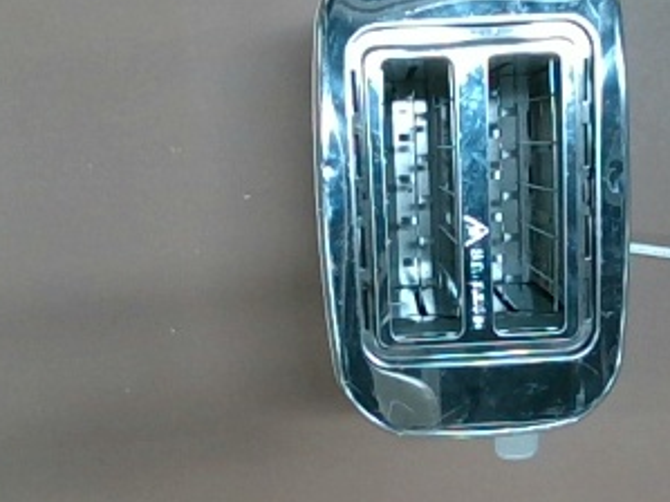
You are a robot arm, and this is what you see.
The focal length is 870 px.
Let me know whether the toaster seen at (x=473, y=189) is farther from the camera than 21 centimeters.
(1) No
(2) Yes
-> 2
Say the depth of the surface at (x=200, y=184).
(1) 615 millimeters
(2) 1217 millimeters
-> 1
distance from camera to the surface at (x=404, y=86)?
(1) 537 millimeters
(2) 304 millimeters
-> 1
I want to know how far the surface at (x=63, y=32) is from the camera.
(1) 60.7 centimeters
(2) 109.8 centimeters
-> 1
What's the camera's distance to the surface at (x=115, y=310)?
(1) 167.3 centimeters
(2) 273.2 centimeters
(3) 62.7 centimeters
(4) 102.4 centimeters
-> 3
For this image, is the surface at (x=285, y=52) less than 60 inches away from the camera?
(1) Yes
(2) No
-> 1
